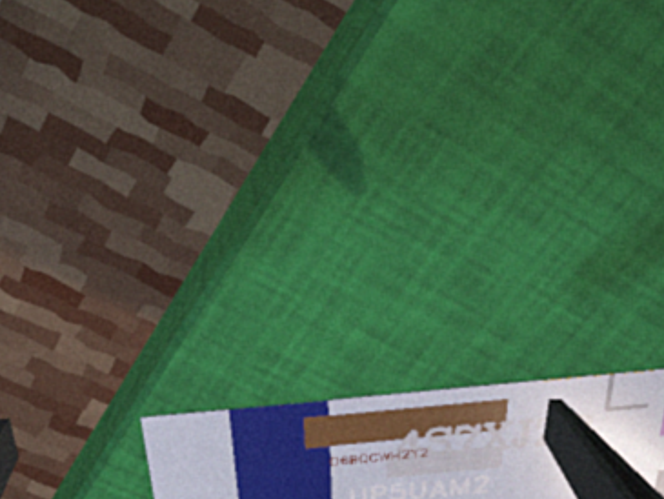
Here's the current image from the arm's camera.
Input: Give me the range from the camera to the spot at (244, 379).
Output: Somewhere near 0.151 metres.
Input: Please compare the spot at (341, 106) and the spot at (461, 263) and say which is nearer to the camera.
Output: The spot at (341, 106) is closer.
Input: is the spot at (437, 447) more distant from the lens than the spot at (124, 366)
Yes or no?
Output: No
